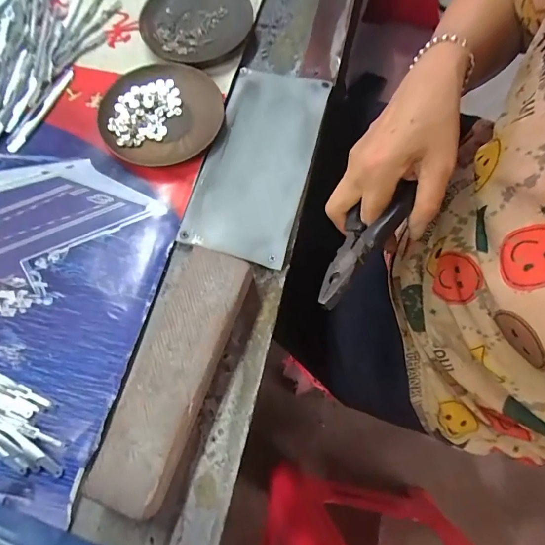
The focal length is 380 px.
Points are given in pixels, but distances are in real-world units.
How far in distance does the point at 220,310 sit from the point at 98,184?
17.8 centimetres

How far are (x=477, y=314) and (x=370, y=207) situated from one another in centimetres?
13.8

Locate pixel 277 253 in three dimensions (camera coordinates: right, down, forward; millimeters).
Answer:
(4, -16, 316)

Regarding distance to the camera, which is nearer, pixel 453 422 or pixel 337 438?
pixel 453 422

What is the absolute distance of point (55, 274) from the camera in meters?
0.320

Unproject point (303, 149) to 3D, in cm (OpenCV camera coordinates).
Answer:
(2.9, -11.4, 34.7)

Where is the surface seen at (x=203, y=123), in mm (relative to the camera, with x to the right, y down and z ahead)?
(-67, -145, 365)

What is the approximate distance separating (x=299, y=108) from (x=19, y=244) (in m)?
0.284

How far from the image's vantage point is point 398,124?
27.4 cm

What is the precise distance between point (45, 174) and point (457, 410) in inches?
17.80

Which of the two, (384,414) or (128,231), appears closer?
(128,231)

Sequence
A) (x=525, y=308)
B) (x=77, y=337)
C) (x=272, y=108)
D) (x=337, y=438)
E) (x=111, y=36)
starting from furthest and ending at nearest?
(x=337, y=438) → (x=111, y=36) → (x=272, y=108) → (x=77, y=337) → (x=525, y=308)

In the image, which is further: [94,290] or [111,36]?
[111,36]

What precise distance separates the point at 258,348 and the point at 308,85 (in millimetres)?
260

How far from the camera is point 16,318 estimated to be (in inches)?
12.14

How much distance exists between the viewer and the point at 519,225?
0.890ft

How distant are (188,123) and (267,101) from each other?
80mm

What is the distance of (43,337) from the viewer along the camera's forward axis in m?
0.303

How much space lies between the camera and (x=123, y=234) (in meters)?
0.332

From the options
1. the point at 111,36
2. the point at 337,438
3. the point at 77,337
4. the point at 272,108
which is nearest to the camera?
the point at 77,337

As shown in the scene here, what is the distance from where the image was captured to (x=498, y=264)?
0.924 ft

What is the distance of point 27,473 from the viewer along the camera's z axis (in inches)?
10.59

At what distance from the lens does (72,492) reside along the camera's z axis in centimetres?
26.6
